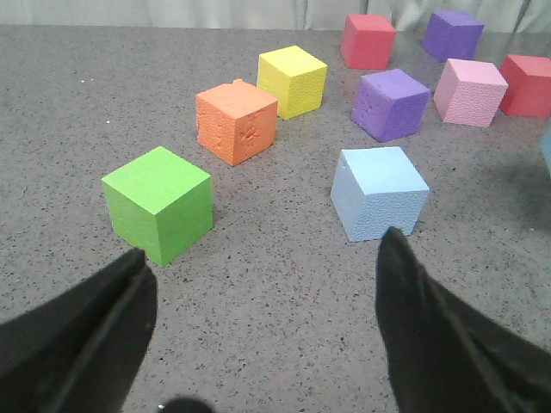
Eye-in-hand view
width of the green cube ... 9 centimetres
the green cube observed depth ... 32 centimetres
